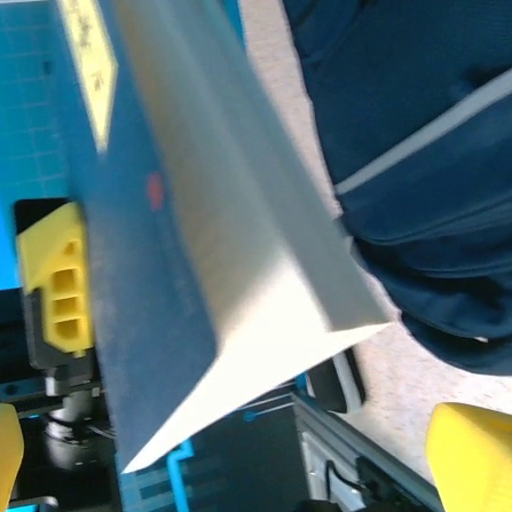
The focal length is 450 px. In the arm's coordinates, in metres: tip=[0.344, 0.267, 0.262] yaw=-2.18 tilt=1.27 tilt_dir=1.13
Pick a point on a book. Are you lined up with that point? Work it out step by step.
Book: pixel (151, 254)
Going straight down, the gripper lands: right of the image
Error right in the image ≈ -0.030 m
Error up in the image ≈ 0.024 m
Image right, in the arm's axes = (cos(yaw), sin(yaw)) = (cos(-2.18), sin(-2.18)) = (-0.572, -0.820)
Image up, in the arm's axes = (-sin(yaw), cos(yaw)) = (0.820, -0.572)
Move = error right · image right + error up · image up = -0.030 · (-0.572, -0.820) + 0.024 · (0.820, -0.572) = (0.037, 0.011) m
New position = tip + move = (0.344, 0.267) + (0.037, 0.011) = (0.381, 0.278) m
Length of the move = √(0.037² + 0.011²) = 0.039 m
Lined up (within 0.02 m)? 0.039 ≥ 0.02, so no
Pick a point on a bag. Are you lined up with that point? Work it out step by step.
Bag: pixel (455, 151)
Going straight down, the gripper lands: right of the image
Error right in the image ≈ -0.136 m
Error up in the image ≈ -0.016 m
Image right, in the arm's axes = (cos(yaw), sin(yaw)) = (cos(-2.18), sin(-2.18)) = (-0.572, -0.820)
Image up, in the arm's axes = (-sin(yaw), cos(yaw)) = (0.820, -0.572)
Move = error right · image right + error up · image up = -0.136 · (-0.572, -0.820) + (-0.016) · (0.820, -0.572) = (0.065, 0.121) m
New position = tip + move = (0.344, 0.267) + (0.065, 0.121) = (0.409, 0.388) m
Length of the move = √(0.065² + 0.121²) = 0.137 m
Lined up (within 0.02 m)? 0.137 ≥ 0.02, so no
